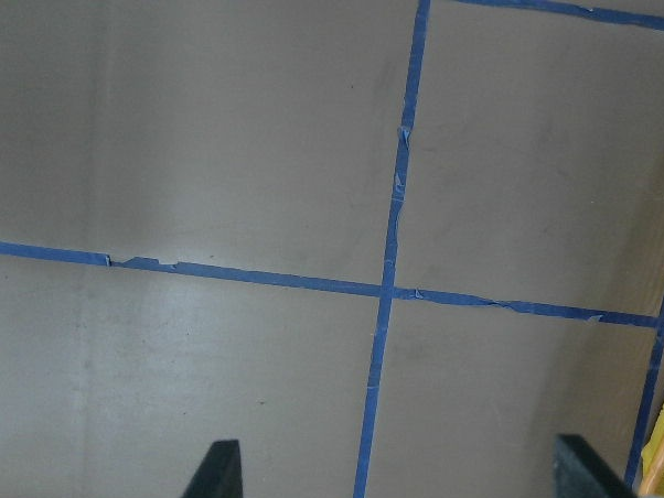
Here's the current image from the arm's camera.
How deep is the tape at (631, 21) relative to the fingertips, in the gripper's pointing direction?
approx. 25.6 centimetres
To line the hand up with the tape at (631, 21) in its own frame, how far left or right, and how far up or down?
right by 20.2 centimetres, up by 22.5 centimetres
